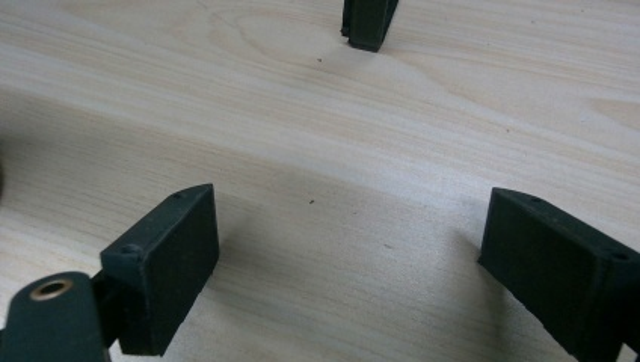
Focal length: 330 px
Which one is deeper in the image, the point at (x=427, y=309) or the point at (x=36, y=165)?
=> The point at (x=36, y=165)
I want to know how far the point at (x=296, y=290) is from the camera.
=> 9.6 centimetres
Which is nearest the camera out of the point at (x=462, y=74) and the point at (x=402, y=219)?
=> The point at (x=402, y=219)
Does the point at (x=120, y=95) fall at a range of less than 30 centimetres from the camera? Answer yes or no.
=> Yes
Need depth of the point at (x=513, y=341) from the camera.
=> 9.0 centimetres
Any idea how far the point at (x=36, y=165) is from the point at (x=120, y=95)?
=> 3.9 centimetres
